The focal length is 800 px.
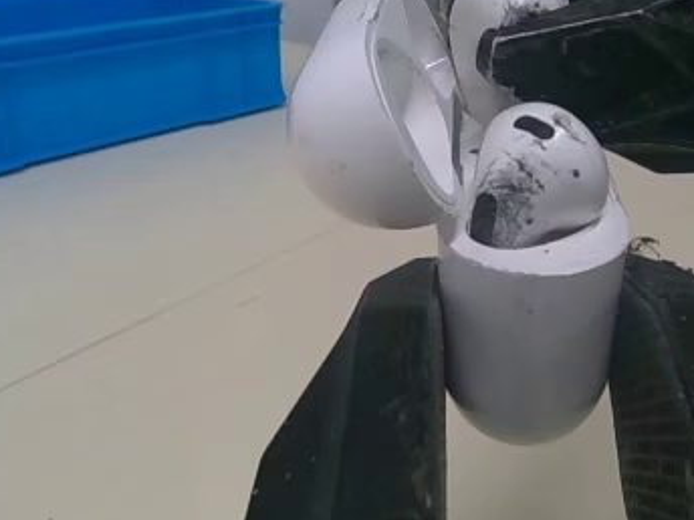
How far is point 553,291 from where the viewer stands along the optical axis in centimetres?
7.4

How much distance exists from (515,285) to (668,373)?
1.6cm

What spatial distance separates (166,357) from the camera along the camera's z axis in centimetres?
32.1

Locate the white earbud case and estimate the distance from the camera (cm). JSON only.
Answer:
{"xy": [521, 317], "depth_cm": 7.6}

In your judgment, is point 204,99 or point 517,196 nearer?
point 517,196

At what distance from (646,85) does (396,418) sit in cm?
5.3

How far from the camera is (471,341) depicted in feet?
0.27

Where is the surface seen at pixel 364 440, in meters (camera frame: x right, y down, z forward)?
(0.002, 0.014, 0.065)

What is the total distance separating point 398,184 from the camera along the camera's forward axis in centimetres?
7.3

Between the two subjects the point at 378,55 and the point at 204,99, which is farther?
the point at 204,99

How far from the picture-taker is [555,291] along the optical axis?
0.07 meters

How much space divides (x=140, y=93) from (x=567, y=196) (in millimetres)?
501

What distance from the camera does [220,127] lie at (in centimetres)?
57.9

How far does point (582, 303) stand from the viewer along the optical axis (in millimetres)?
75

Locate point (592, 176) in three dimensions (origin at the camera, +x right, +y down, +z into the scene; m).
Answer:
(0.024, -0.008, 0.076)

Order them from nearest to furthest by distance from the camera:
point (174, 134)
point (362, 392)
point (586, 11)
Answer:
point (362, 392) < point (586, 11) < point (174, 134)

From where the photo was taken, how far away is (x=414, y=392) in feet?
0.23
